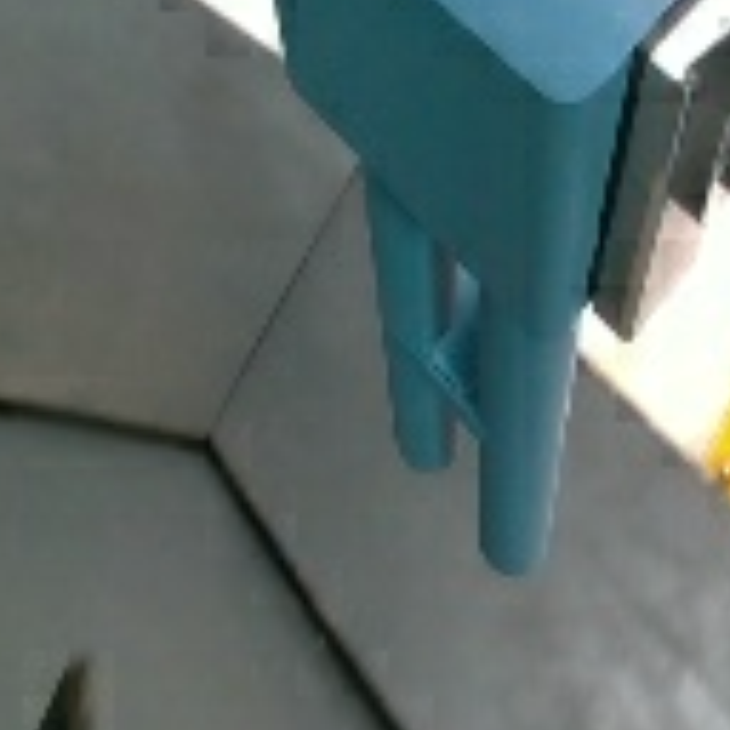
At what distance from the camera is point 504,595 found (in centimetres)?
45.3

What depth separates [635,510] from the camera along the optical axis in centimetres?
47.4

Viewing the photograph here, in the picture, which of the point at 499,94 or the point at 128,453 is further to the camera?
the point at 128,453

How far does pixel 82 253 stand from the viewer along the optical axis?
0.463 m

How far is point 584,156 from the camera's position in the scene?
0.121 metres

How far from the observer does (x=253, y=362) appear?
552 millimetres

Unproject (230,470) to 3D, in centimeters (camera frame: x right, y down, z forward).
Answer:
(-7.5, 4.4, 51.2)

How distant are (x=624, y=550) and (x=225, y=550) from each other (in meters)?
0.205

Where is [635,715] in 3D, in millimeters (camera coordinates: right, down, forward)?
(126, 122, 414)

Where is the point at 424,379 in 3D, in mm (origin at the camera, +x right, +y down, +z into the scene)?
(13, 2, 195)

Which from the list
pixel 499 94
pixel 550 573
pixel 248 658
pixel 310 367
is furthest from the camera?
pixel 310 367

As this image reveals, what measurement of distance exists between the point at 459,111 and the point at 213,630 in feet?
1.035

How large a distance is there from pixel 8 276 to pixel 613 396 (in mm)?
329

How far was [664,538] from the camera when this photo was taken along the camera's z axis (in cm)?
46.4

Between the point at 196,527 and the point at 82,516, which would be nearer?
the point at 82,516

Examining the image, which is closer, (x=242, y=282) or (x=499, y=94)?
(x=499, y=94)

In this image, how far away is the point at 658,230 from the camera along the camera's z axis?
12.7cm

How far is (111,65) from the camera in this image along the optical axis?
0.488 meters

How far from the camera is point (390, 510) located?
1.592 feet

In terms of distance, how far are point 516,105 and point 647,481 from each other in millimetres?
395

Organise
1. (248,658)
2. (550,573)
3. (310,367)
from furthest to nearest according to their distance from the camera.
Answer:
1. (310,367)
2. (550,573)
3. (248,658)

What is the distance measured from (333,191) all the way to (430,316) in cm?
44.6
